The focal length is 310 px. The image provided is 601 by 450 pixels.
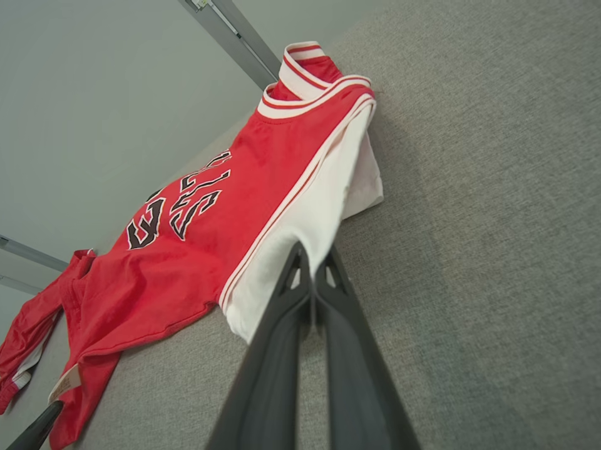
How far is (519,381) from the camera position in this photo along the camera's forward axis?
4.43 inches

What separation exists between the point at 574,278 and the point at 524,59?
0.128 metres

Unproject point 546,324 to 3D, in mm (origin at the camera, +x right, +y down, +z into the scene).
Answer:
(93, 38, 114)

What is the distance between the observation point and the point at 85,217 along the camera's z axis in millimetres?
865

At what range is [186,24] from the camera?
22.12 inches

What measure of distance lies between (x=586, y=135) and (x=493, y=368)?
109 millimetres

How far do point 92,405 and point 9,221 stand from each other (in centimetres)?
88.5

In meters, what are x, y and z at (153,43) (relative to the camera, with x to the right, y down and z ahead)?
(-0.279, -0.346, 0.580)

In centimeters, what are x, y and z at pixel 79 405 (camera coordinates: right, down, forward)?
(-18.9, 15.5, 25.9)

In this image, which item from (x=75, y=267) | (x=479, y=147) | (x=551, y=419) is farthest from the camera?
(x=75, y=267)

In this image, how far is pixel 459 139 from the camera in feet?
0.551

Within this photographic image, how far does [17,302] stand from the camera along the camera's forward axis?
34.41 inches

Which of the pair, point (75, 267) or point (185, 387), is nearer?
point (185, 387)

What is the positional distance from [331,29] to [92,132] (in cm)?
56.5

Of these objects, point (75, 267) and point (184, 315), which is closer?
point (184, 315)

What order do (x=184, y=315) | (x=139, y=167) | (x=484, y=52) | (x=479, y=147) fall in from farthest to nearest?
(x=139, y=167), (x=184, y=315), (x=484, y=52), (x=479, y=147)

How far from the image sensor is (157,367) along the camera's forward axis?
0.777ft

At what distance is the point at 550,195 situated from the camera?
130 millimetres

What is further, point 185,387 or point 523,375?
point 185,387

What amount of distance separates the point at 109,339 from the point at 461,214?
281 millimetres

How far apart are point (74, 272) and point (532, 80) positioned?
0.601 m

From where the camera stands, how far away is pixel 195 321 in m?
0.232

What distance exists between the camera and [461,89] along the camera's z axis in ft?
0.605
